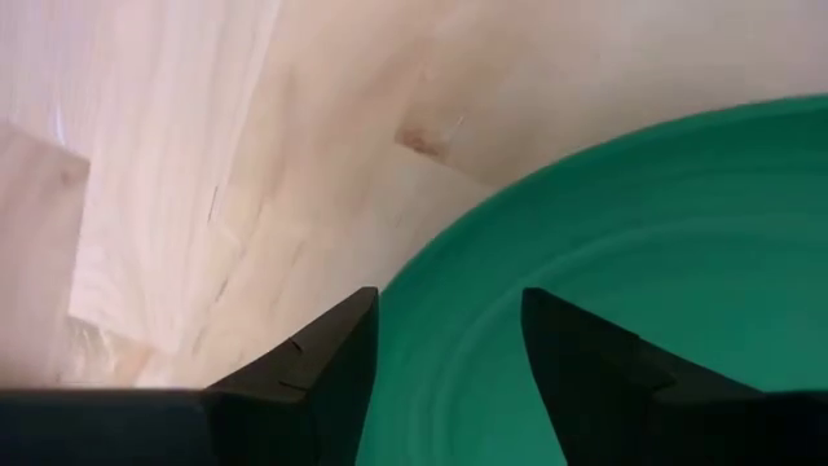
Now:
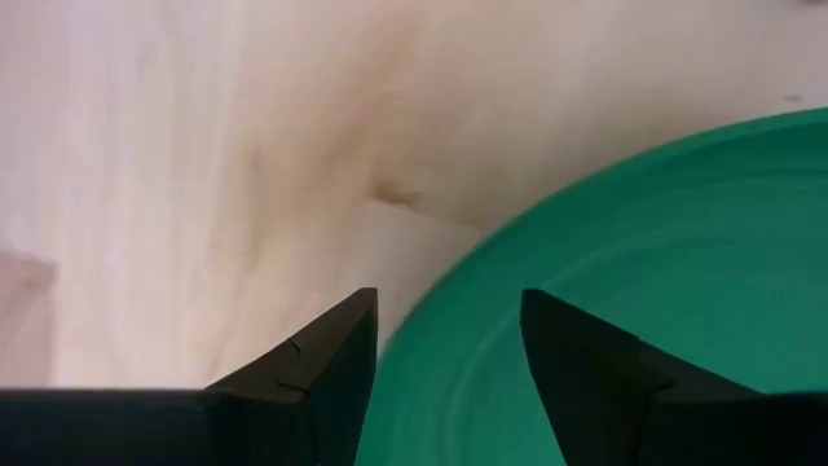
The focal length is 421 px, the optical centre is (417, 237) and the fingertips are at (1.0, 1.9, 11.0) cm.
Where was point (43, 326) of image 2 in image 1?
[72, 221]
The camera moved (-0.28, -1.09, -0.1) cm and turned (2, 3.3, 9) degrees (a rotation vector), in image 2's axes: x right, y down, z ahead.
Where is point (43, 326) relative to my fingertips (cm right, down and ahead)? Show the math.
Same point in image 1: (72, 221)
Lens distortion: small
With the camera's turn undone = (72, 221) rotated by (-2, -3.3, -9) degrees = (32, 294)
Parallax in y = 294 - 326 = -32 px
Pixels from centre = 294 - 237 = 57 px
Depth = (focal length * move down - pixels from centre * move ahead) / parallax = (421 * (-1.09) - 57 * (-0.1)) / (-32) = (-458.89 - (-5.7)) / (-32) = -453.19 / (-32) = 14.2 cm
Right of the camera ~ -12.8 cm
Down from the camera ~ 3.1 cm
From the fingertips = (right, down, depth) - fingertips = (-12.8, 3.1, 14.2) - (1.0, 1.9, 11.0) = (-13.8, 1.2, 3.2) cm
If I closed now, would that point be between the fingertips? no
